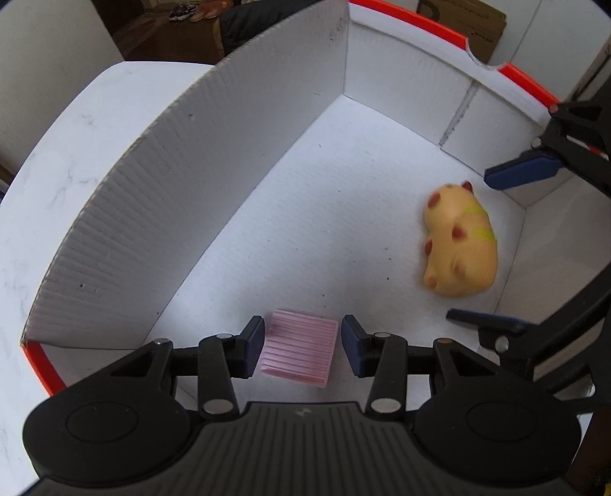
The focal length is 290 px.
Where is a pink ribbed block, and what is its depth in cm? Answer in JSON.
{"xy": [299, 347], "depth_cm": 17.0}
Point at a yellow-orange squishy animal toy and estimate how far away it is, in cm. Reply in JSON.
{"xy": [460, 251], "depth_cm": 14.0}
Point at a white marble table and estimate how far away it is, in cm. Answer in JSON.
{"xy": [76, 160], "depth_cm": 23.3}
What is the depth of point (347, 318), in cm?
14.3
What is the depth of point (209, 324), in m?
0.179
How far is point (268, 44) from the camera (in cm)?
12.1
